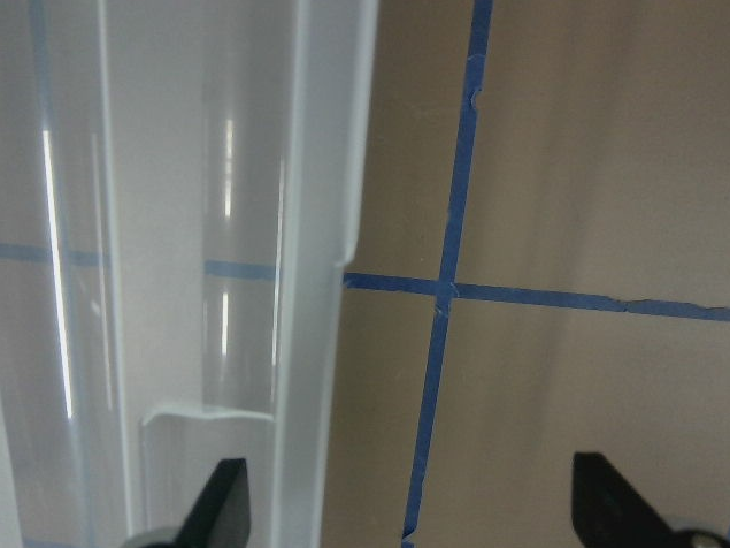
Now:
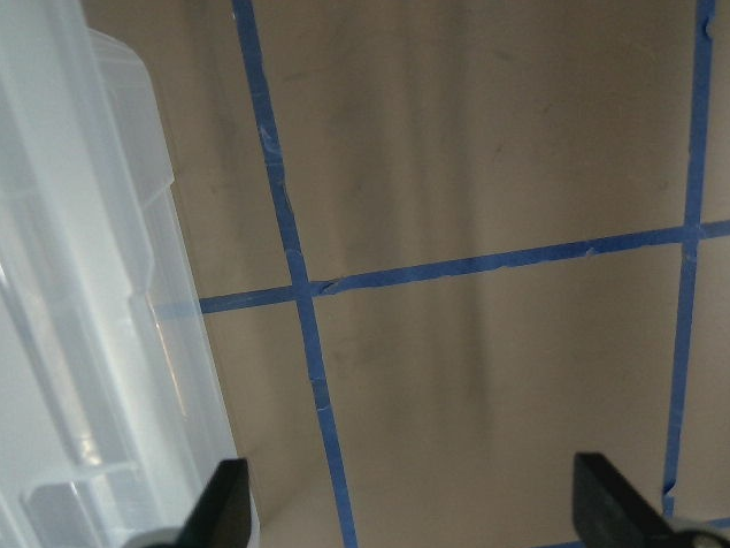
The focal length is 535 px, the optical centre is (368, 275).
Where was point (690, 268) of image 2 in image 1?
[441, 323]
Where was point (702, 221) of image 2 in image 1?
[456, 281]
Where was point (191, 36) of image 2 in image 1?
out of view
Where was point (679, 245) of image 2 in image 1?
[433, 299]
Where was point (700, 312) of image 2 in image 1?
[449, 368]
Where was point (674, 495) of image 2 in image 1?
[413, 542]
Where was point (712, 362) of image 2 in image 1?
[457, 419]
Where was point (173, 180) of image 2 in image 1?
out of view
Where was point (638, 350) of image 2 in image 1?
[386, 390]
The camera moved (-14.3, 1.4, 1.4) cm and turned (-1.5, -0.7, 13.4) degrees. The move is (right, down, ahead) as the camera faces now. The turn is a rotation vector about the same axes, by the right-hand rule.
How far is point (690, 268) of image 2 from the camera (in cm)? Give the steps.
Same point in image 1: (441, 323)
Lens distortion: small
Corrected for the turn = (441, 323) rotated by (1.5, 0.7, -13.4) degrees = (455, 290)
Shift in x = 455 - 690 = -235 px
Pixels from centre = 455 - 368 = 87 px
Depth = (focal length * move right - pixels from centre * move ahead) / shift = (535 * (-14.3) - 87 * 1.4) / (-235) = (-7650.5 - 121.8) / (-235) = -7772.3 / (-235) = 33.1 cm
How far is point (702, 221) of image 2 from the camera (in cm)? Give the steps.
Same point in image 1: (456, 281)
Lens distortion: small
Corrected for the turn = (456, 281) rotated by (1.5, 0.7, -13.4) degrees = (460, 246)
Shift in x = 460 - 702 = -242 px
Pixels from centre = 460 - 368 = 92 px
Depth = (focal length * move right - pixels from centre * move ahead) / shift = (535 * (-14.3) - 92 * 1.4) / (-242) = (-7650.5 - 128.8) / (-242) = -7779.3 / (-242) = 32.1 cm
